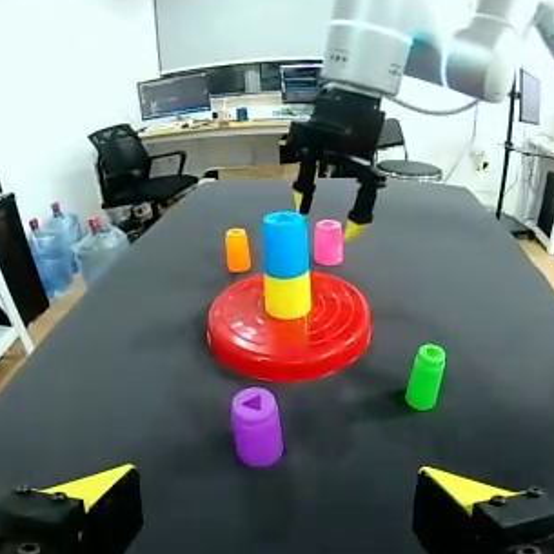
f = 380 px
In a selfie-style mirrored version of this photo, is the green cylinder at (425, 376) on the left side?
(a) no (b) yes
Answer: b
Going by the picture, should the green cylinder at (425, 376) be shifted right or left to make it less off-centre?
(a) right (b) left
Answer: b
